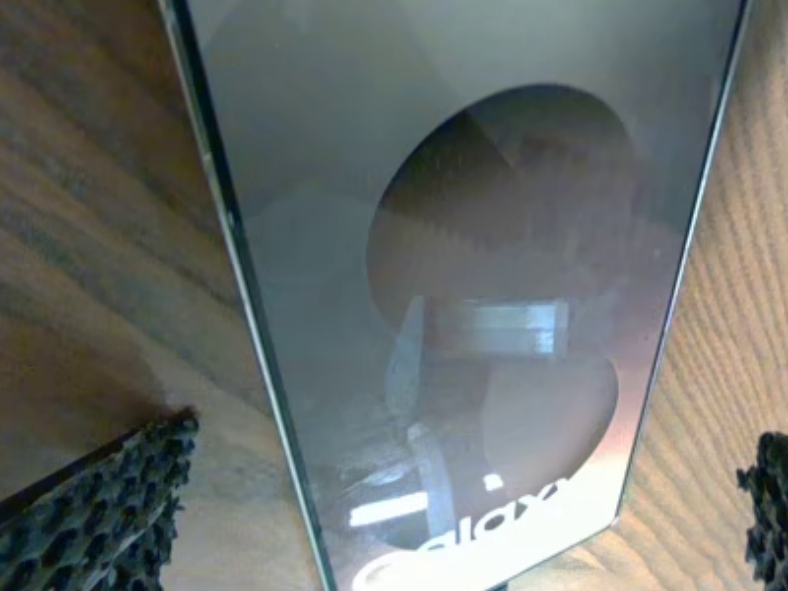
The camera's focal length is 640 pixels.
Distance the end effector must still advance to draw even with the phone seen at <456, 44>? 0.9 centimeters
